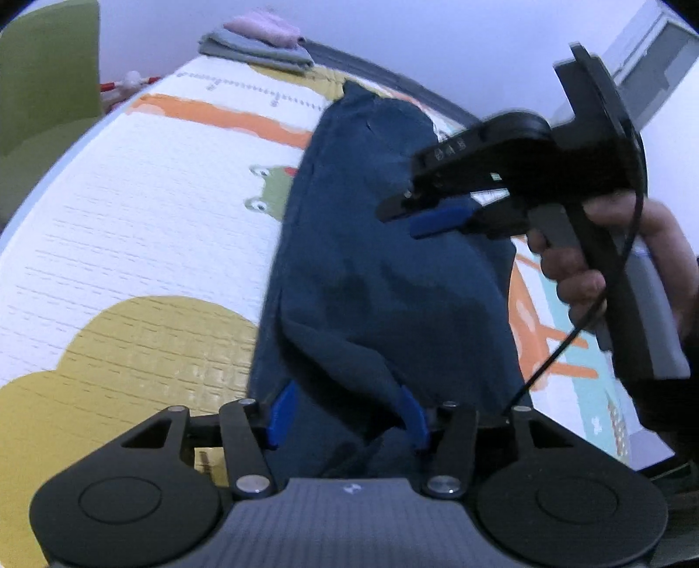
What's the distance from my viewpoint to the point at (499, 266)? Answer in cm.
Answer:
36 cm
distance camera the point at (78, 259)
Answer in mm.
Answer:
190 mm
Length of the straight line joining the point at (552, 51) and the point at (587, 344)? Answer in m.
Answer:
1.87 m
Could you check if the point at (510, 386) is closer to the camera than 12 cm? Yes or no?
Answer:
no
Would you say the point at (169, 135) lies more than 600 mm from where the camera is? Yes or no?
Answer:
no
